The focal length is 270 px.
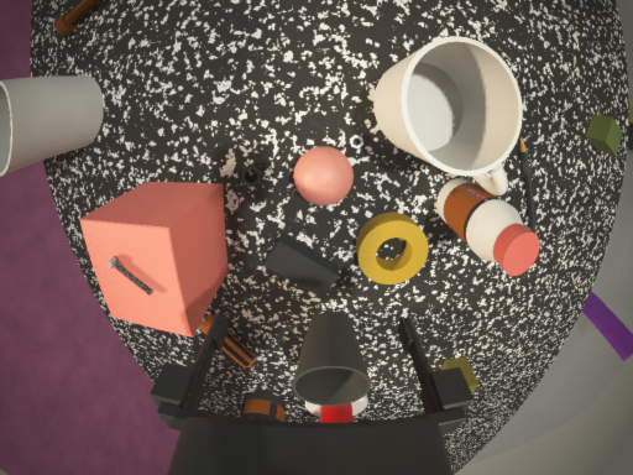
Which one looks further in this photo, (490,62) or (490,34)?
(490,34)

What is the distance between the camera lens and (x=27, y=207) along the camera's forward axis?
302 millimetres

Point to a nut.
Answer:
(247, 178)

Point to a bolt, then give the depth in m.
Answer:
[129, 273], 0.143 m

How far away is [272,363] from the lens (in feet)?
1.035

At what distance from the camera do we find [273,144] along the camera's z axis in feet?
0.661

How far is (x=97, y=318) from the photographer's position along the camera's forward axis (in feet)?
1.541

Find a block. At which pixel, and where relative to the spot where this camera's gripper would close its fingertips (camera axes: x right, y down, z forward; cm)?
(302, 265), offset (-1.0, -2.3, 9.1)

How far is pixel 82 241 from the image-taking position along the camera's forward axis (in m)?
0.247

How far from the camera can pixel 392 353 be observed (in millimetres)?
303

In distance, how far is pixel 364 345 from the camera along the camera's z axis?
296 millimetres

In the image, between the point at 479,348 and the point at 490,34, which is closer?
the point at 490,34

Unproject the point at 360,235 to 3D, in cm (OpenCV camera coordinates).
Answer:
(3.7, -0.2, 22.7)

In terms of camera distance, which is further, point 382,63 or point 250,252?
point 250,252

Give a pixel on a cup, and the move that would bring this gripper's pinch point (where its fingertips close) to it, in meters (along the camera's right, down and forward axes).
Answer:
[330, 351], offset (0.014, 0.050, 0.076)

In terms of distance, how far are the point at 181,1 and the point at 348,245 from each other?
26.6 cm

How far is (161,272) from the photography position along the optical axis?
14.6 centimetres

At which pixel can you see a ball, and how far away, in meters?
[323, 176], 0.170 meters

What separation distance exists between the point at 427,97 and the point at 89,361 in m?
0.755

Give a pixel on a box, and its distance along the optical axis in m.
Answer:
[161,252], 0.140 m

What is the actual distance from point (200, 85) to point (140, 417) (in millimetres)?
806

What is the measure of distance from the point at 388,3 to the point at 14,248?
65.2cm

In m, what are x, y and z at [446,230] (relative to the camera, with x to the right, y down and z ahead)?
(0.121, -0.006, 0.230)
